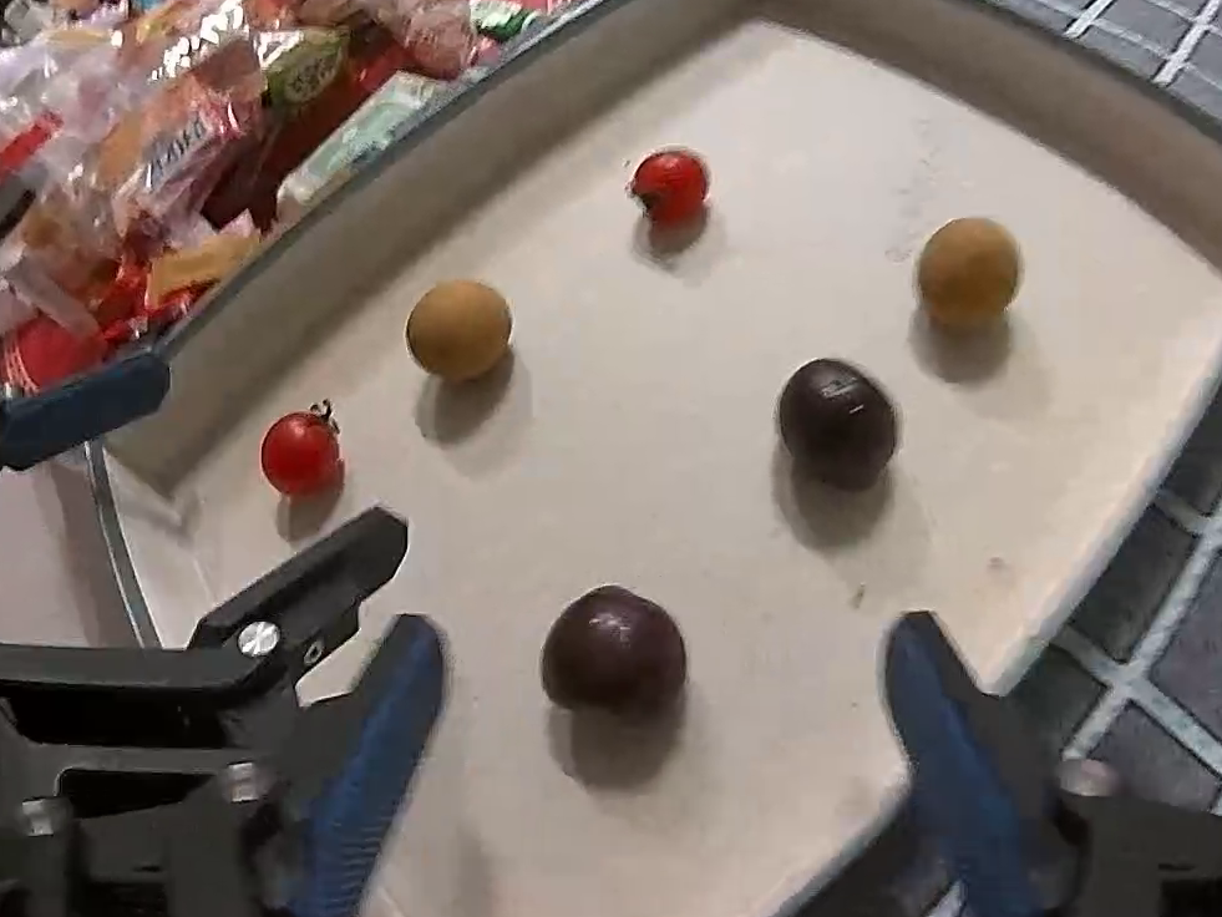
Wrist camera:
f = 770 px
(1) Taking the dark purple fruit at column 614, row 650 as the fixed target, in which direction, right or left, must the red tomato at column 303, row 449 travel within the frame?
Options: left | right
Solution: right
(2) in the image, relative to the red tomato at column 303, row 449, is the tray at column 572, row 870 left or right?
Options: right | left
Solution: right
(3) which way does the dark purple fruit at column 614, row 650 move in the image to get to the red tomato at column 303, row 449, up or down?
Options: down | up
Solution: up
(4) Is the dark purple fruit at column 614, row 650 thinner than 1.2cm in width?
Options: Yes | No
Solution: No
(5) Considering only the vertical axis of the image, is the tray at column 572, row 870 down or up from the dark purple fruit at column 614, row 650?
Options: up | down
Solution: down
